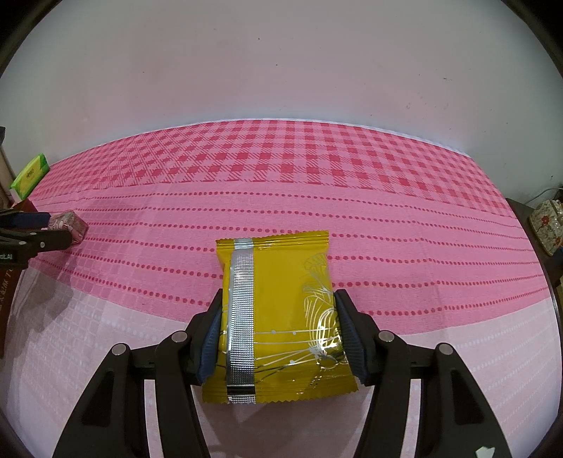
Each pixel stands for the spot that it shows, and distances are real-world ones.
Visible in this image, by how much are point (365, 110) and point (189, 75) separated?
275 mm

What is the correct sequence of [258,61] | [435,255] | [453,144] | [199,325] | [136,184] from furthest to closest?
[453,144]
[258,61]
[136,184]
[435,255]
[199,325]

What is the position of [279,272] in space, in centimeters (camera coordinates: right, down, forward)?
(0.0, 1.8, 11.3)

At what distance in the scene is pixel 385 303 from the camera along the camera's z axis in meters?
0.120

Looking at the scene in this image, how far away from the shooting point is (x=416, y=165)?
0.223 metres

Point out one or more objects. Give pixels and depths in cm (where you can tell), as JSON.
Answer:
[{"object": "plain pale wall", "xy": [282, 70], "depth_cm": 23.9}, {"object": "pink tablecloth", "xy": [405, 226], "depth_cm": 16.0}, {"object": "floral-patterned container", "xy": [547, 226]}]

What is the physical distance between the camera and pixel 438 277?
12.9 centimetres

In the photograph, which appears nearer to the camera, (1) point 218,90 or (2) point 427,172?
(2) point 427,172

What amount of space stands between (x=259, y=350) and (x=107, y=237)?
17.2 cm

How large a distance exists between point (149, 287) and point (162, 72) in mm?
327

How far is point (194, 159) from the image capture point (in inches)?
8.85

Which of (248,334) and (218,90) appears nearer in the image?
(248,334)

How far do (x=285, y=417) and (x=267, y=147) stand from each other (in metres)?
0.248

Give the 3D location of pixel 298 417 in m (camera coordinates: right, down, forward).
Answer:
(0.009, 0.090, 0.082)

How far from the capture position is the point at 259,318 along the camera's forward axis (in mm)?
95

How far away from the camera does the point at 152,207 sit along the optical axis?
0.175m

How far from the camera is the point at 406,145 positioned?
25.8 cm

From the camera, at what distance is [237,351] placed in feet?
0.275
